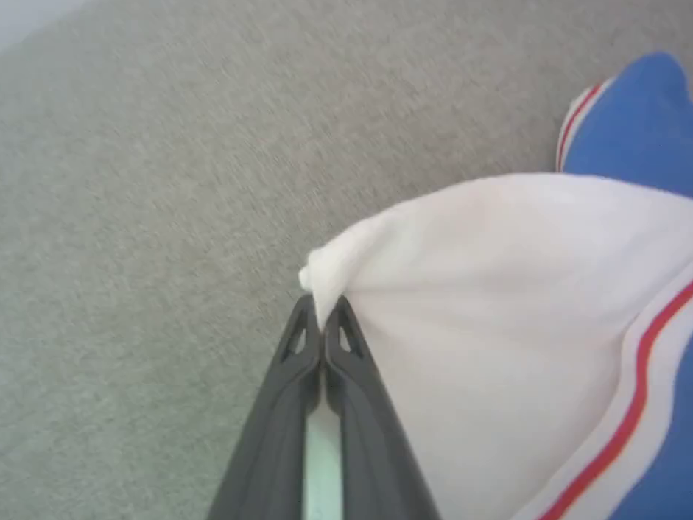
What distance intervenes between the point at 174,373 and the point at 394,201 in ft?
0.336

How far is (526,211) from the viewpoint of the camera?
0.116m

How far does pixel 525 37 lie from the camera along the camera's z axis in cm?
17.0

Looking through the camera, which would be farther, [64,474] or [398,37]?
[398,37]

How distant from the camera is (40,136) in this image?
0.166 metres

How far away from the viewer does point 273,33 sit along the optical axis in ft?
0.585

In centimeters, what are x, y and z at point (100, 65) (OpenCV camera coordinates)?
(-13.0, -10.3, 18.1)

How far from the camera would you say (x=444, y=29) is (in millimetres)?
173

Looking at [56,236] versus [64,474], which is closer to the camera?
[64,474]

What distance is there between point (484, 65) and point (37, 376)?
224mm

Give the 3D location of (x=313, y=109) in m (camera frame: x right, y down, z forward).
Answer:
(-0.015, -0.067, 0.160)

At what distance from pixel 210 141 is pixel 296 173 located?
0.043 metres

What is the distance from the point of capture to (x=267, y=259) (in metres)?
0.137

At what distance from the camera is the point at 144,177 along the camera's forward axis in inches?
5.98

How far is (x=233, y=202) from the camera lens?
14.5 cm

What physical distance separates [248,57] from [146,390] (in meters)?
0.155

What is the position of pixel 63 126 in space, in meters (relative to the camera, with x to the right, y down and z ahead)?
(-0.137, -0.065, 0.166)

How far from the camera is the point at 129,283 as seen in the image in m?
0.136

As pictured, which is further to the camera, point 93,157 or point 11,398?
point 93,157

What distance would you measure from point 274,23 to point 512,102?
12.4cm

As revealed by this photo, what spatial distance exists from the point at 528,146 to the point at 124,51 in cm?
20.7
